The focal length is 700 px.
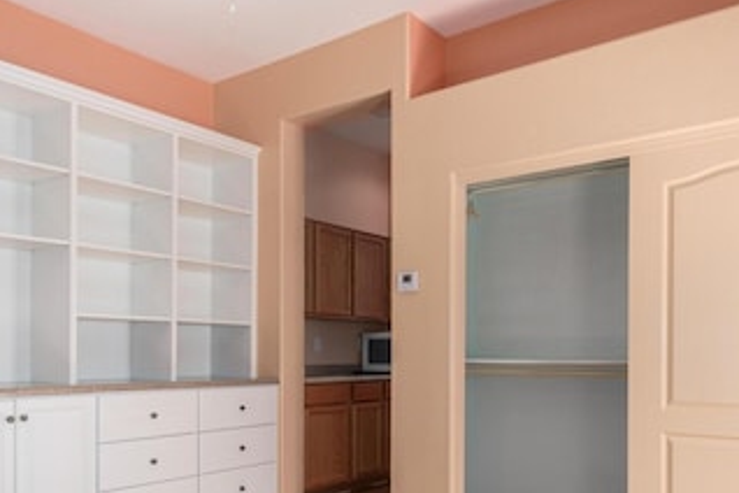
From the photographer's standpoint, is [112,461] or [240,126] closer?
[112,461]

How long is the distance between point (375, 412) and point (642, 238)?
9.09 ft

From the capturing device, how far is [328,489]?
509 centimetres

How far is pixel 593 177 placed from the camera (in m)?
4.33

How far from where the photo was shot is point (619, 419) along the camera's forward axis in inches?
159

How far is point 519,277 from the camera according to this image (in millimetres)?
4533

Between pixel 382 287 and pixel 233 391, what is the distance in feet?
8.78

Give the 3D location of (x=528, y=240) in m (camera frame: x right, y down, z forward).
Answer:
(0.93, -0.01, 4.51)

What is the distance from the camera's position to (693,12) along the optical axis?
3.97 m

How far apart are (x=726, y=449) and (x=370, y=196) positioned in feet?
14.0

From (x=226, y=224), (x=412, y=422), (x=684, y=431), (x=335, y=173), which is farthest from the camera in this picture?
(x=335, y=173)

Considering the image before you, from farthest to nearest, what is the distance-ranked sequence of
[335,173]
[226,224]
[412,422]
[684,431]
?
[335,173] → [226,224] → [412,422] → [684,431]

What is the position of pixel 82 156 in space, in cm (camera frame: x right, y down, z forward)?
(-174, -54, 412)

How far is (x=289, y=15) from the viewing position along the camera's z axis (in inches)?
167

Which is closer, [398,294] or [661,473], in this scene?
[661,473]

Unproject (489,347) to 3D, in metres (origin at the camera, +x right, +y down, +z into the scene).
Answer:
(0.73, 0.66, 4.58)

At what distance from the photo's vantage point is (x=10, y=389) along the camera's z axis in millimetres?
2988

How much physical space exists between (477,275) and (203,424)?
1997 millimetres

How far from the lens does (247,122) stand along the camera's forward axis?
496 cm

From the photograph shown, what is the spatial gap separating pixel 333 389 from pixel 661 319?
245 cm

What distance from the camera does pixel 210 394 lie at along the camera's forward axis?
4038 millimetres

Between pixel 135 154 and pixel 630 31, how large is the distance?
288 cm
